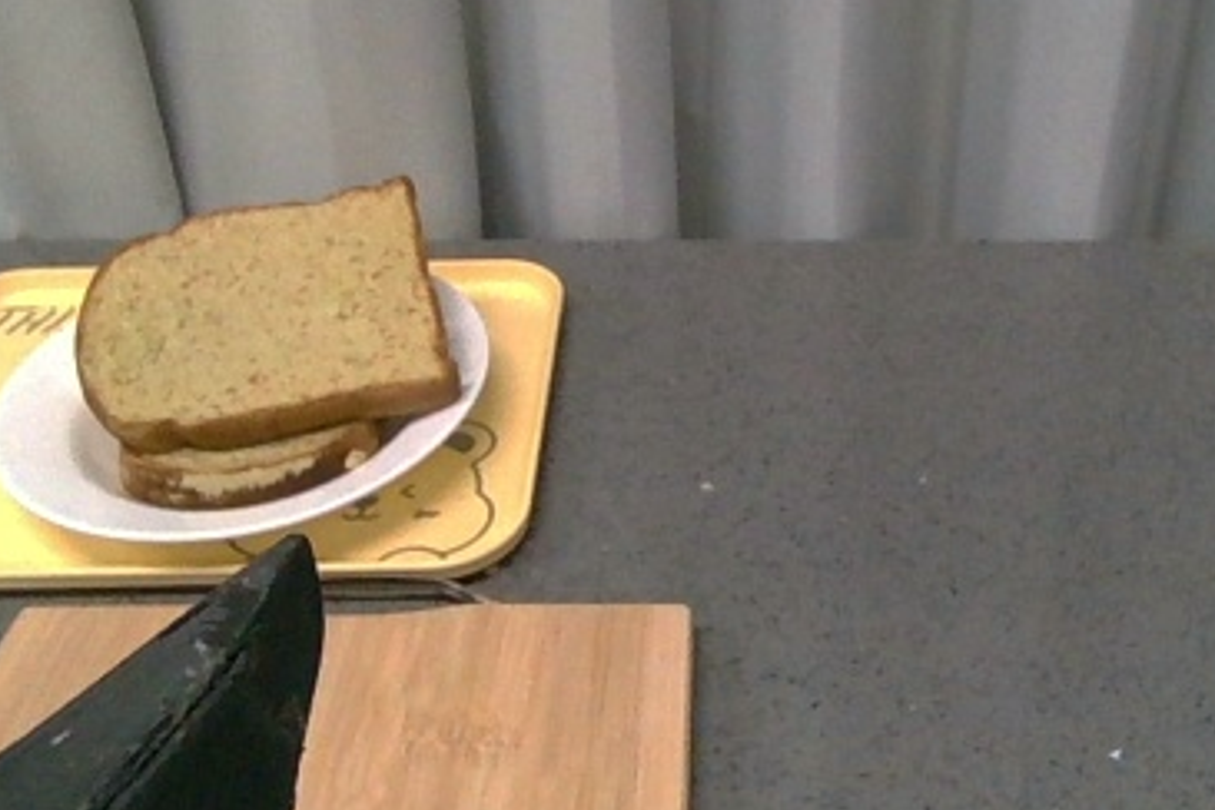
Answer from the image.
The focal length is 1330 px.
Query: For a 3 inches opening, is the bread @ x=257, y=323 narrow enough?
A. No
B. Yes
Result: A. No
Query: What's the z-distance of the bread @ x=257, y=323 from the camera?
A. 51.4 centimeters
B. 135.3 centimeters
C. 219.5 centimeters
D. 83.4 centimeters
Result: A. 51.4 centimeters
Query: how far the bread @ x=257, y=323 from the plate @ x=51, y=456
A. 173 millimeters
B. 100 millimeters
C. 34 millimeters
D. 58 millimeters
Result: B. 100 millimeters
